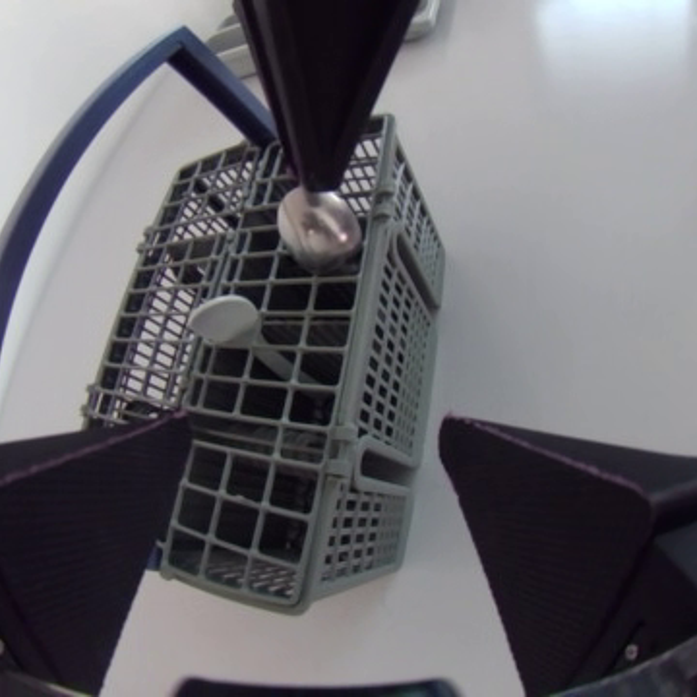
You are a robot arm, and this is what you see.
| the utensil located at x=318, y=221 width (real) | 1.1 in. |
